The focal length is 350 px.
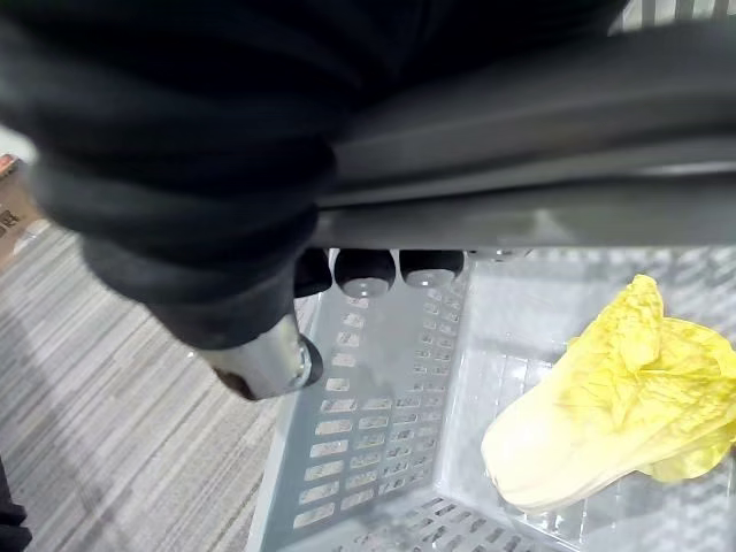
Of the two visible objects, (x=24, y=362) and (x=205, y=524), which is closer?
(x=205, y=524)

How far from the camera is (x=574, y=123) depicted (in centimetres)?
5.1

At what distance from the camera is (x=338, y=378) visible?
213mm

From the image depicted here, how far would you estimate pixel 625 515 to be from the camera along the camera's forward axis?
231mm

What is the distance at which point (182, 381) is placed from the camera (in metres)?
0.896

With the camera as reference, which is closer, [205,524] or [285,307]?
[285,307]

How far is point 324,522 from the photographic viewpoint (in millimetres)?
218

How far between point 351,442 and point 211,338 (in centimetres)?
18.5

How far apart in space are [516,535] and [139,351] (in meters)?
1.056

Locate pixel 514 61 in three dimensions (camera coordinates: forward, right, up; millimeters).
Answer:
(52, 23, 34)

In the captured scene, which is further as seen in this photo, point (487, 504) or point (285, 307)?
point (487, 504)

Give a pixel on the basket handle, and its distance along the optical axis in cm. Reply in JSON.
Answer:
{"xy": [551, 138], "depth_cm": 5.4}

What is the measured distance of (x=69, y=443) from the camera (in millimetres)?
877

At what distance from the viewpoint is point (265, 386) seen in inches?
3.54

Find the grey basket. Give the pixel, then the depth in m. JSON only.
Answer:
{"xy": [344, 460], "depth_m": 0.224}

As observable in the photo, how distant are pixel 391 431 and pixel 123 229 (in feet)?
0.794

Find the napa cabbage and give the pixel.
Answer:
[597,432]

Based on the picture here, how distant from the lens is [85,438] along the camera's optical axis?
87.3 cm

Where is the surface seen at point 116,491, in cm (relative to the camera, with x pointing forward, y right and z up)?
(76.3, -53.3, -44.5)

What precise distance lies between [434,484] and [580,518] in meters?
0.107
